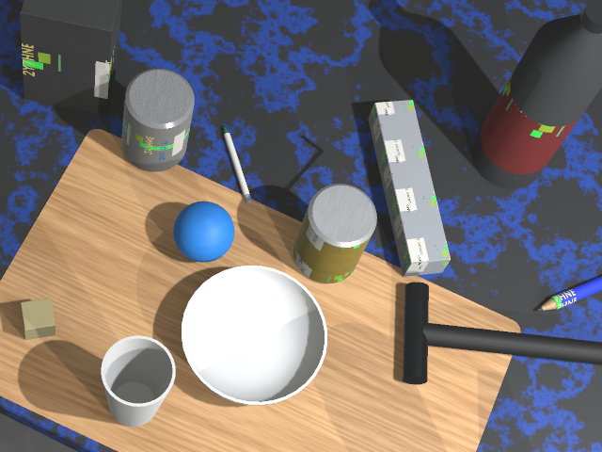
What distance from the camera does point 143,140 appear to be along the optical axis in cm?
145.7

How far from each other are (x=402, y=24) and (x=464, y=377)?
455 mm

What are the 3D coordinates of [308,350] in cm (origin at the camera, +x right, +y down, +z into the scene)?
(0.8, 13.4, 144.6)

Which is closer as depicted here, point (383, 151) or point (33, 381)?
point (33, 381)

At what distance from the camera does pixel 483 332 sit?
4.851ft

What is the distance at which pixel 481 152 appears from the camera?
5.142ft

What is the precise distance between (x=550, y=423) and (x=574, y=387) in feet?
0.172

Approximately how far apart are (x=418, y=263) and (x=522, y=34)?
374mm

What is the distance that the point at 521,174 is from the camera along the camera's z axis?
1554mm

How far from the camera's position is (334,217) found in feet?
4.633

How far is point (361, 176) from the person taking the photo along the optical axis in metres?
1.564

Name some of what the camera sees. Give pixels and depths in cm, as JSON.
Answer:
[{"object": "pen", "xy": [237, 167], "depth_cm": 153.4}, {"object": "box", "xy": [71, 52], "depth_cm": 143.0}]

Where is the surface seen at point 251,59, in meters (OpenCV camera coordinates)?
(-0.059, -0.198, 1.606)

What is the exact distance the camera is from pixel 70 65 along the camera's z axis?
4.772ft

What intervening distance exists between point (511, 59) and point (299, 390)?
0.529 metres

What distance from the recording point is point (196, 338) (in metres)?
1.433

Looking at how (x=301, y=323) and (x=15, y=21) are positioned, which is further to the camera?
(x=15, y=21)
